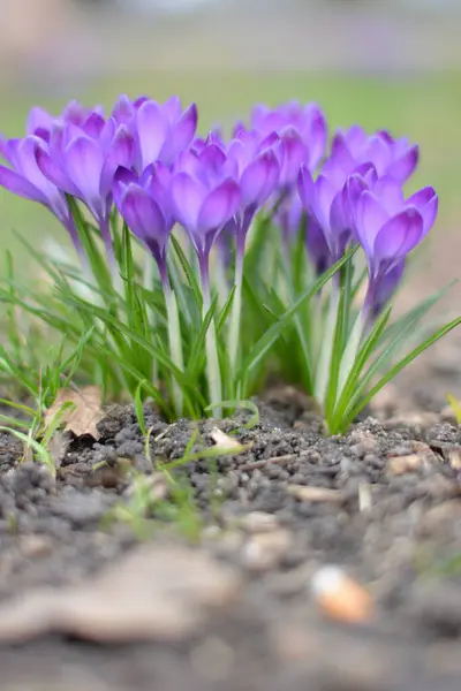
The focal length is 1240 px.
1. Report the depth value at the purple crocus flower at (89,165). I need it in centimetres. Format: JSON
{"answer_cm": 48.2}
2. Estimate how far from the lens the spot at (370,523) is. I need it in centimetres. Format: JSON
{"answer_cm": 44.1}
3. Give an estimate of the distance between the flower stem at (211,342) and the spot at (370,523). I need it in centimetres. Format: JSON
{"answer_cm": 11.0}
4. distance camera the flower stem at (211,342)
I need it in centimetres. Format: JSON
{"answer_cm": 50.8}
5. I'd like to know the distance between the crocus petal at (87,172) and the purple crocus flower at (89,165). I need it in centimetres. Format: JSON
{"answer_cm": 0.3}
6. If you measured straight from the spot at (136,380) to the spot at (106,168) with a ruler, what would you get, in centimetres? Format: JSON
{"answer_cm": 10.1}
